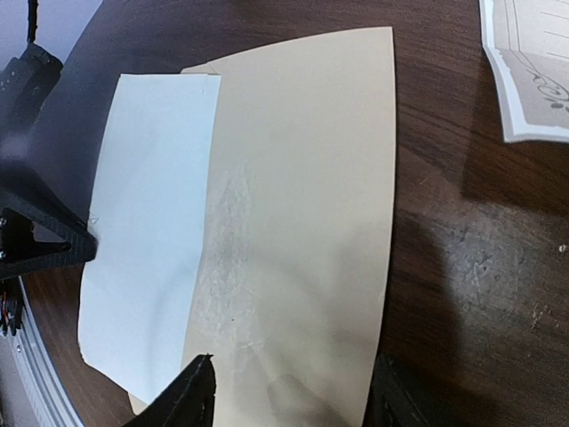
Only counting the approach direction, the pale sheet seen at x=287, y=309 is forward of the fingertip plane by 27 mm.
